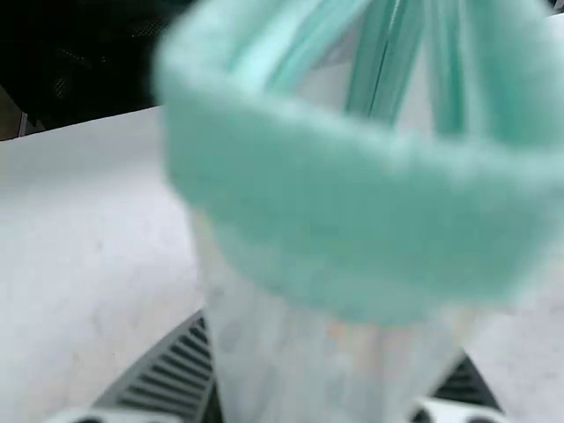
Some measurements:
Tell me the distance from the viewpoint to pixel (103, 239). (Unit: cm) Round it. 30 centimetres
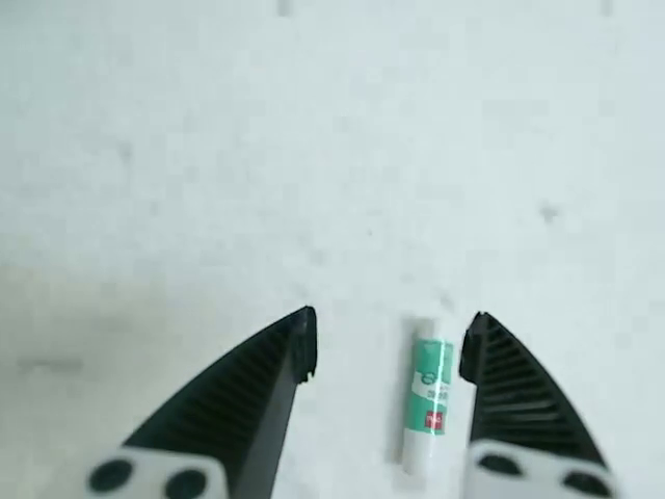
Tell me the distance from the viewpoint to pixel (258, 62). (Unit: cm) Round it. 30 centimetres
